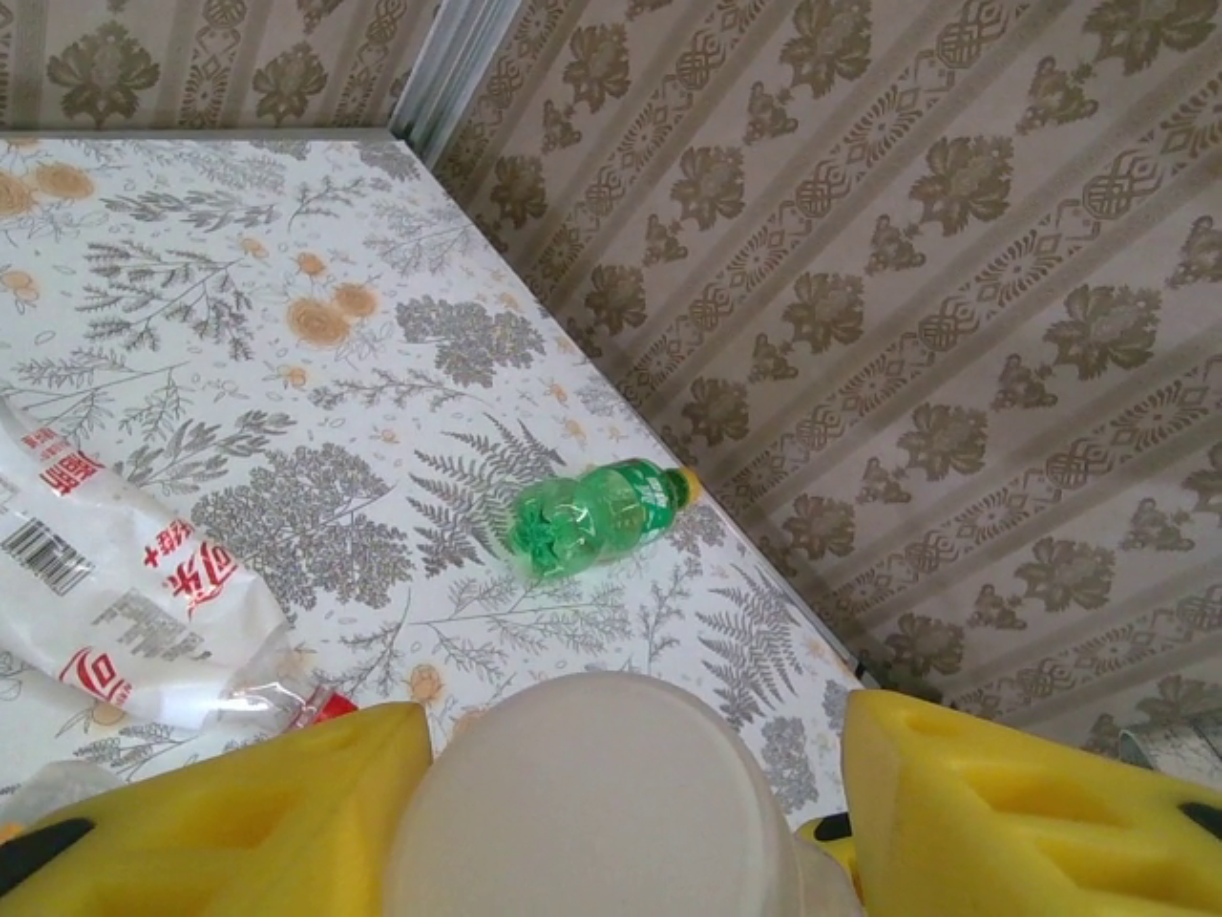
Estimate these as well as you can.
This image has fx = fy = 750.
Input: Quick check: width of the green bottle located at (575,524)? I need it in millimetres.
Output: roughly 56 millimetres
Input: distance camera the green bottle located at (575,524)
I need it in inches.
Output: roughly 17.8 inches
